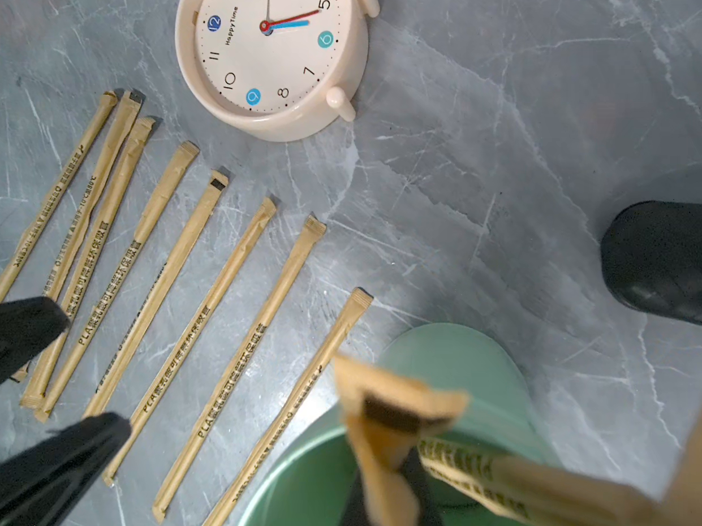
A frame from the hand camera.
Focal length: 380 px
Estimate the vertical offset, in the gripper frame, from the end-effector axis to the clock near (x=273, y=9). 0.109 m up
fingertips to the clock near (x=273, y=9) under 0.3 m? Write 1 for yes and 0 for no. 1
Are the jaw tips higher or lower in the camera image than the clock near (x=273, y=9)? lower
